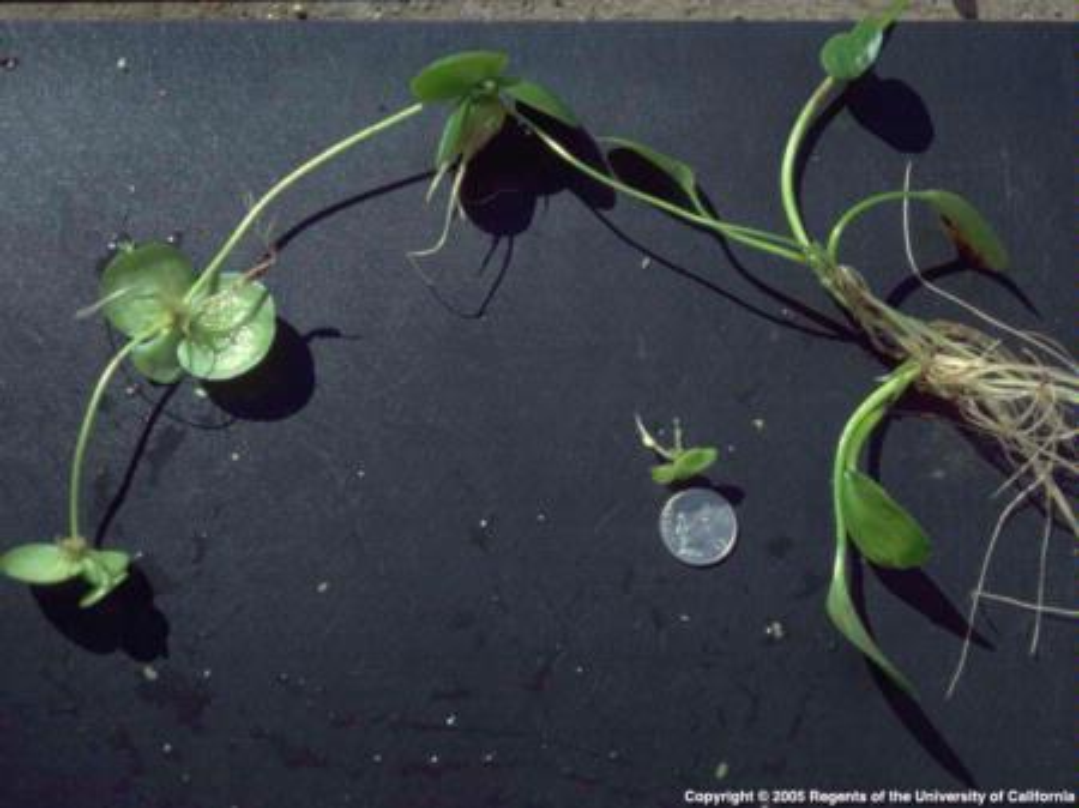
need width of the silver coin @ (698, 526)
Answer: Best guess: 2 cm.
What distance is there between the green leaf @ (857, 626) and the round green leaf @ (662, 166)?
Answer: Around 11 cm, point to point.
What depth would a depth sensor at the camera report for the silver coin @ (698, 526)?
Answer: Maybe 40 cm.
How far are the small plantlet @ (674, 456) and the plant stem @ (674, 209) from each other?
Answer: The distance is about 6 cm.
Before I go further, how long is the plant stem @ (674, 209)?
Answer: around 7 cm
